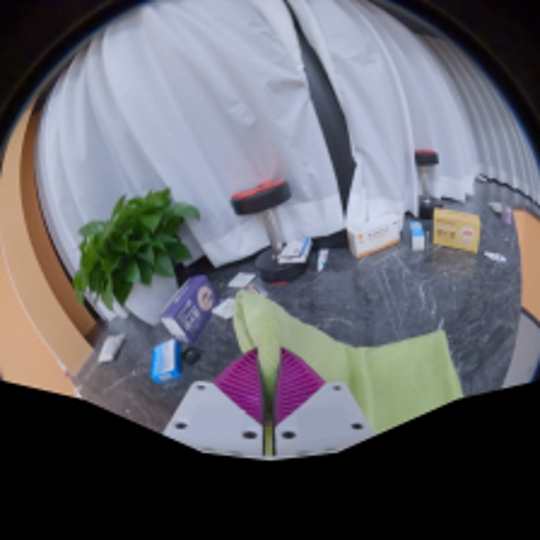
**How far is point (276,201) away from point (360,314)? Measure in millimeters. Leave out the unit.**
327

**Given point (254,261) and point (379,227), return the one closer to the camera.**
point (379,227)

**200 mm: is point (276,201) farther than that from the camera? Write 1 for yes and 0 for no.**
1

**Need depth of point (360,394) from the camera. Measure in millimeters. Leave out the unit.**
241

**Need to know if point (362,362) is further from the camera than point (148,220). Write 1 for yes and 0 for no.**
0

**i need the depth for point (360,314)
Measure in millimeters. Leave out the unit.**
410

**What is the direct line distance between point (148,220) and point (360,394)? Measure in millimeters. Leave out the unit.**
566

